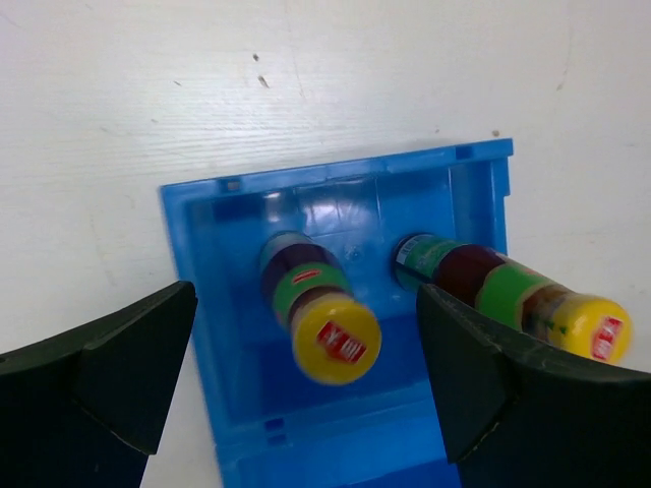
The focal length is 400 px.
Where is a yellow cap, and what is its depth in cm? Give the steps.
Location: (336, 330)
Opposite edges: (315, 299), (355, 379)
Size in the image = sqrt((355 - 315)^2 + (379 - 299)^2) = 89 px
Actual size ≈ 3.3 cm
Distance from the camera = focal length * actual size / size in the image = 400 * 3.3 / 89 = 14.8 cm
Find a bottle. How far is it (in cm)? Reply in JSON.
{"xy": [588, 325], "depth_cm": 16.4}
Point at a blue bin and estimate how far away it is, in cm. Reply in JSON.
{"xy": [288, 431], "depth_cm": 23.7}
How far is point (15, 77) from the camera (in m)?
0.284
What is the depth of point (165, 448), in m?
0.341
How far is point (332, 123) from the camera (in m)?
0.325
